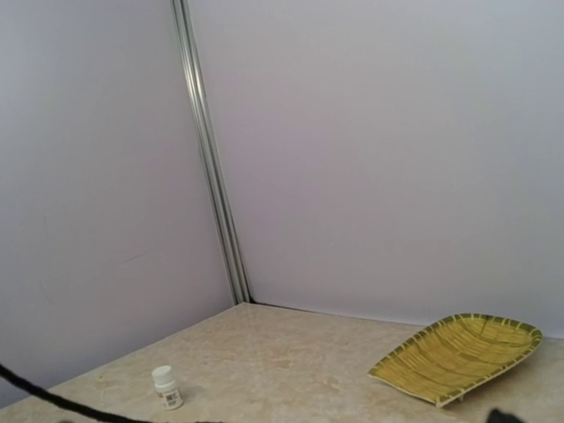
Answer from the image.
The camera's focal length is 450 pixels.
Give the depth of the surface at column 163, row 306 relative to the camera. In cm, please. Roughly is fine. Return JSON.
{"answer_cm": 98}
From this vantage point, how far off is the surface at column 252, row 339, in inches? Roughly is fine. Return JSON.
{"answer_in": 33}
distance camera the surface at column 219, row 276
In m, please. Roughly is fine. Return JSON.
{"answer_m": 1.10}
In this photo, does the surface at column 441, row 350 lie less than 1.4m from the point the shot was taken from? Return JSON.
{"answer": true}
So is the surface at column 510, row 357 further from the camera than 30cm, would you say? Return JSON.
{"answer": true}
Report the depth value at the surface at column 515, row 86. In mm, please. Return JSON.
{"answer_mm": 565}
